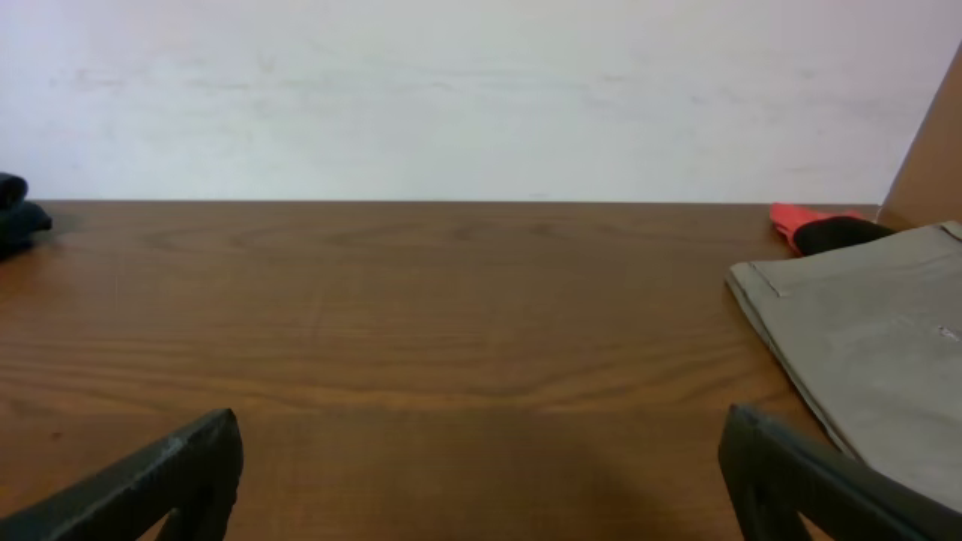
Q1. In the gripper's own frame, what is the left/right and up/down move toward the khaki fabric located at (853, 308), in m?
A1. right 0.298 m / down 0.118 m

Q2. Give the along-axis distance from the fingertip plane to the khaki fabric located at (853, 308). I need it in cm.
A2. 26.8 cm

